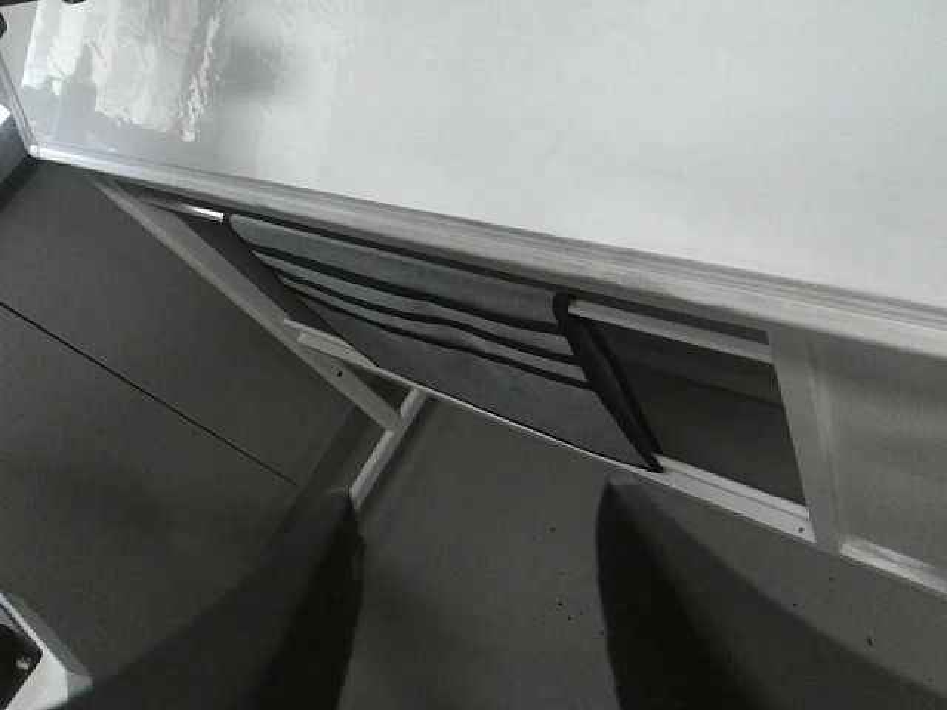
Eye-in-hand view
How far forward until the jaws are level with the board at <592, 104>? Roughly 224 millimeters.
Which way, and how far, should the hand shift sideways to be centered on the board at <592, 104>? Right 50 millimeters.
